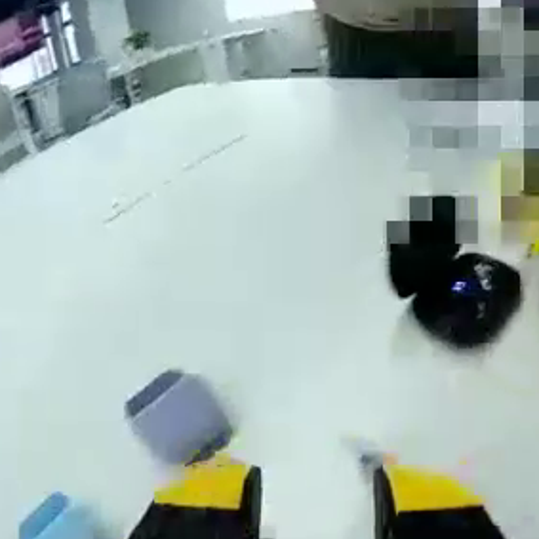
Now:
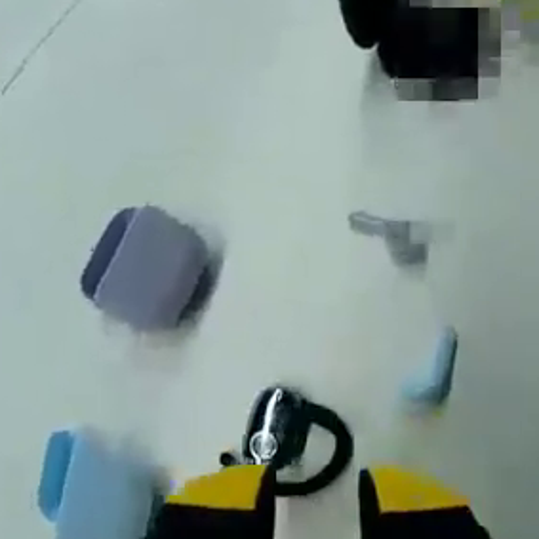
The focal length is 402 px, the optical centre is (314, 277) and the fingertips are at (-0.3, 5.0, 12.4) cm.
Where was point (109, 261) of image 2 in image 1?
[150, 402]
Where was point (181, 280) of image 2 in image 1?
[199, 436]
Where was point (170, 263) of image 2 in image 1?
[195, 423]
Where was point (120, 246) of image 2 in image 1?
[162, 396]
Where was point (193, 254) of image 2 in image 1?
[214, 423]
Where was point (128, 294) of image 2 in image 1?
[157, 430]
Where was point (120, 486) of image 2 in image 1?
out of view
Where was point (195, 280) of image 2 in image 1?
[209, 440]
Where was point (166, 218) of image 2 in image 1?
[202, 390]
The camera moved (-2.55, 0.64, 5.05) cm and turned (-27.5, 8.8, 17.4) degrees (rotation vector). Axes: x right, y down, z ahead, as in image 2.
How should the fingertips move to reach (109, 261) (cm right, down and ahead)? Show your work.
Match in image 1: (150, 402)
Lens distortion: too large to triangulate
Depth ≈ 16.7 cm
Right of the camera ≈ -9.4 cm
Down from the camera ≈ -0.7 cm
Offset = (right, down, depth) - fingertips = (-9.4, -0.7, 16.7) - (-0.3, 5.0, 12.4) = (-9.1, -5.7, 4.3) cm
Would closing now pinch that exact spot? no
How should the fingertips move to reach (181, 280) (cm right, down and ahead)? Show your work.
Match in image 1: (199, 436)
Lens distortion: too large to triangulate
Depth ≈ 15.9 cm
Right of the camera ≈ -5.5 cm
Down from the camera ≈ 0.1 cm
Offset = (right, down, depth) - fingertips = (-5.5, 0.1, 15.9) - (-0.3, 5.0, 12.4) = (-5.2, -4.9, 3.5) cm
Would closing now pinch that exact spot? no
